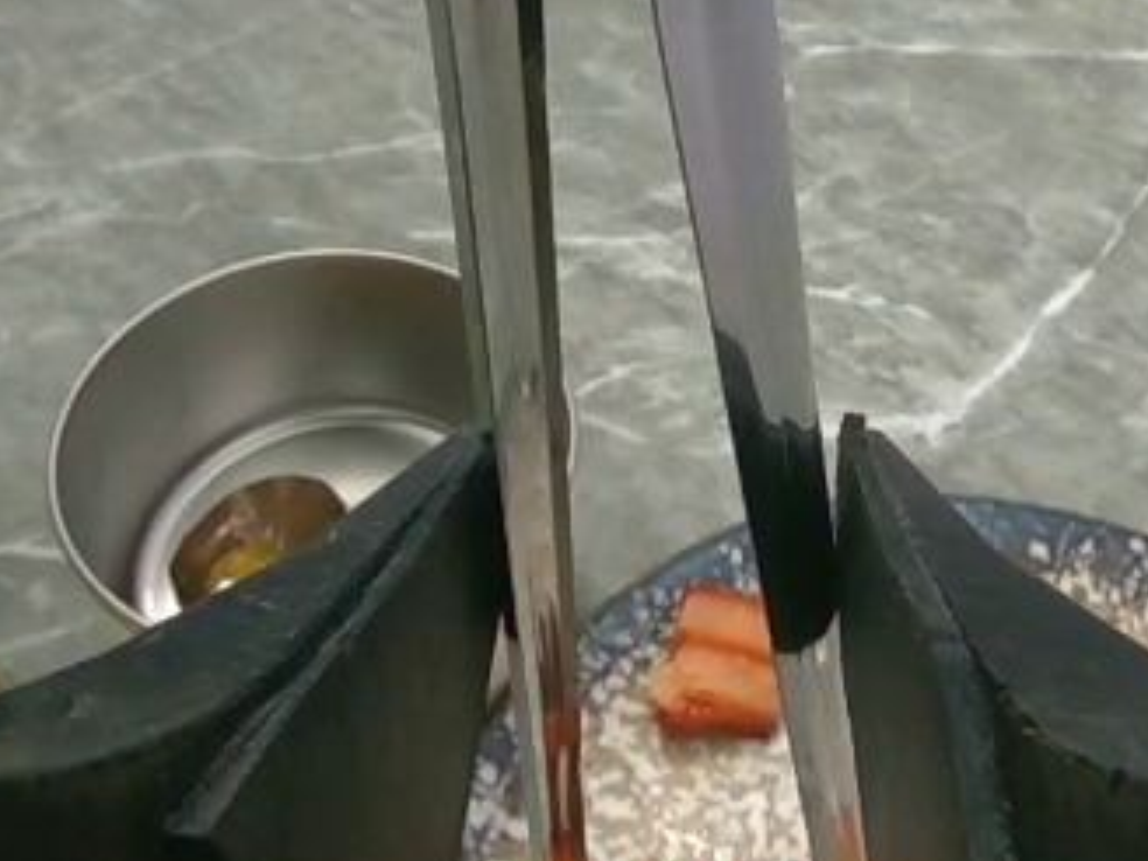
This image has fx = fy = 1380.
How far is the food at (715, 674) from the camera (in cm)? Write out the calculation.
Physical size ≈ 3.5 cm
Opposite edges: (715, 586), (715, 736)
Size in pixels = 736 - 586 = 150 px
Distance from the camera = focal length · physical size / size in pixels = 1380 · 3.5 / 150 = 32.2 cm
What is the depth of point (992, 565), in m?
0.103
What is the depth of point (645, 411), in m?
0.405
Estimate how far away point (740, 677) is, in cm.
32.6
